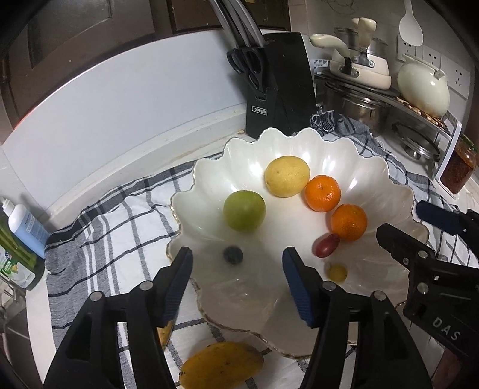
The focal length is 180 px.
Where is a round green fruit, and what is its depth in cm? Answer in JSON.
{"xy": [245, 211], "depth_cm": 19.6}
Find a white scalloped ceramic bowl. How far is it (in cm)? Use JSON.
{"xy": [299, 150], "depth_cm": 26.4}
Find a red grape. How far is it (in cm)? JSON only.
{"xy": [325, 245], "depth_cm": 18.0}
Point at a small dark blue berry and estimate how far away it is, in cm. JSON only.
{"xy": [232, 254], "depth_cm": 19.3}
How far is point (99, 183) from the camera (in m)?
0.287
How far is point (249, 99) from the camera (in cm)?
33.8
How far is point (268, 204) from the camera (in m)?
0.249
